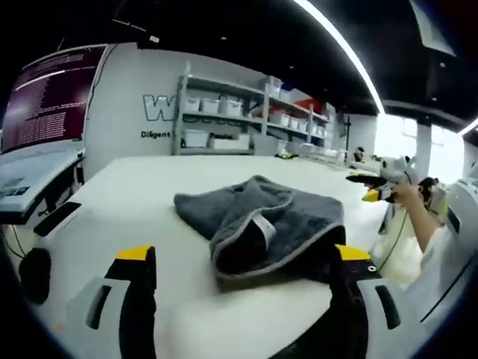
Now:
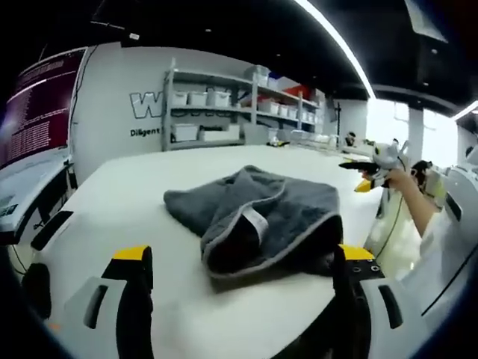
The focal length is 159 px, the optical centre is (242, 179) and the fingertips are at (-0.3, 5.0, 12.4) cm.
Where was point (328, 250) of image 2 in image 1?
[330, 259]
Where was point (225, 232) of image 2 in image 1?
[235, 234]
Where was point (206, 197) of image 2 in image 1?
[215, 202]
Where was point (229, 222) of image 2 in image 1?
[239, 225]
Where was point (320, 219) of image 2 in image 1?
[324, 228]
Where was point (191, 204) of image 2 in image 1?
[200, 208]
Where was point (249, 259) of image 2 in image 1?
[255, 262]
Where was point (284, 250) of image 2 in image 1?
[288, 256]
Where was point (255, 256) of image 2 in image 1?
[261, 260]
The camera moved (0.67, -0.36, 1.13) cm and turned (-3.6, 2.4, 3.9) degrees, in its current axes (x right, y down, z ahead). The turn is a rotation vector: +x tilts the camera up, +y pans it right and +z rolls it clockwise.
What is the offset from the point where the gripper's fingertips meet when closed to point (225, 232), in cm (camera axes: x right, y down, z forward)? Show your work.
Same point in image 1: (235, 234)
Lens distortion: small
Without the rotation = (235, 234) rotated by (3.6, -2.4, -3.9) degrees = (232, 224)
Disparity in y = 224 − 232 = -8 px, too small to triangulate
Depth by eye ≈ 13.2 cm
Right of the camera ≈ -1.5 cm
Down from the camera ≈ 4.6 cm
Offset = (right, down, depth) − fingertips = (-1.5, 4.6, 13.2) − (-0.3, 5.0, 12.4) = (-1.2, -0.4, 0.8) cm
Is that point where the fingertips would close? maybe
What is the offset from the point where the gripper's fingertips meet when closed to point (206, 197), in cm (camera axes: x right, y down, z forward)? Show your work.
Same point in image 1: (215, 202)
Lens distortion: small
Without the rotation = (215, 202) rotated by (3.6, -2.4, -3.9) degrees = (210, 194)
Disparity in x = 210 − 206 = 4 px, too small to triangulate
Depth by eye ≈ 31.5 cm
Right of the camera ≈ -7.3 cm
Down from the camera ≈ 3.6 cm
Offset = (right, down, depth) − fingertips = (-7.3, 3.6, 31.5) − (-0.3, 5.0, 12.4) = (-7.0, -1.4, 19.1) cm
Is that point where the fingertips would close? no
